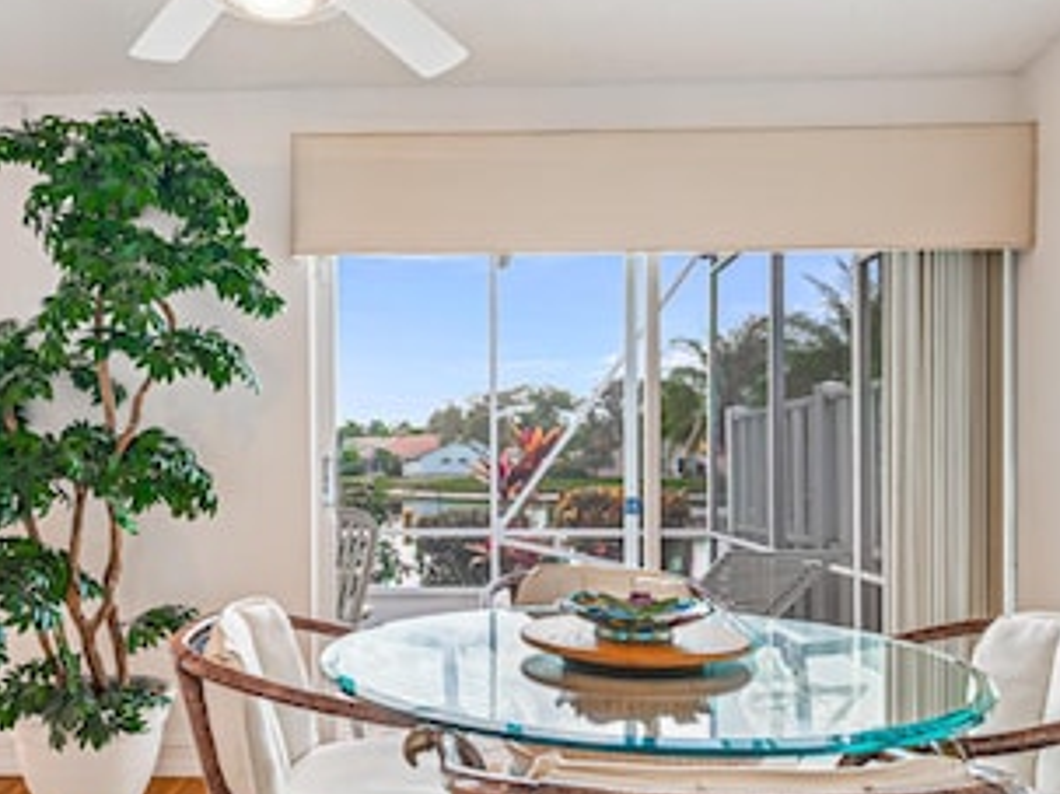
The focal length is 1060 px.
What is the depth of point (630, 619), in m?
2.074
